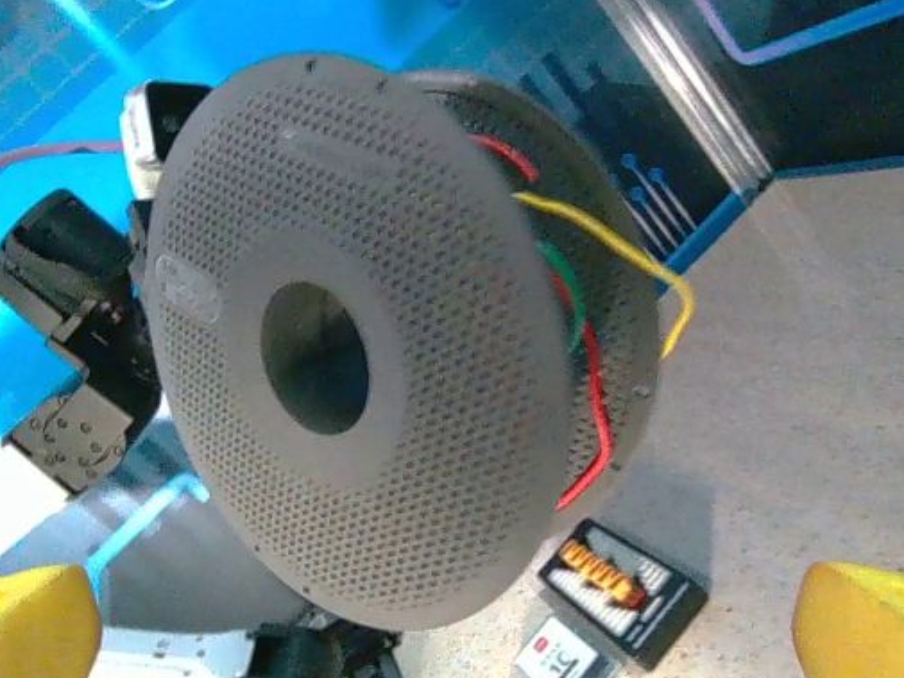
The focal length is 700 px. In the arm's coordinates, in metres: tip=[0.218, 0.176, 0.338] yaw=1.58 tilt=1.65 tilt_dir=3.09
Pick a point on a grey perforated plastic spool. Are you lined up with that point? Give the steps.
Grey perforated plastic spool: at (317, 172)
Where the gripper would land if it went straight down: below the image
Gap right in the image ≈ -0.004 m
Gap up in the image ≈ 0.140 m
Image right, in the arm's axes = (cos(yaw), sin(yaw)) = (cos(1.58), sin(1.58)) = (-0.009, 1.000)
Image up, in the arm's axes = (-sin(yaw), cos(yaw)) = (-1.000, -0.009)
Move = gap right × image right + gap up × image up = -0.004 × (-0.009, 1.000) + 0.140 × (-1.000, -0.009) = (-0.140, -0.005) m
Target = tip + move = (0.218, 0.176) + (-0.140, -0.005) = (0.078, 0.171) m
Length of the move = √((-0.140)² + (-0.005)²) = 0.140 m
Lined up (within 0.02 m)? 0.140 ≥ 0.02, so no
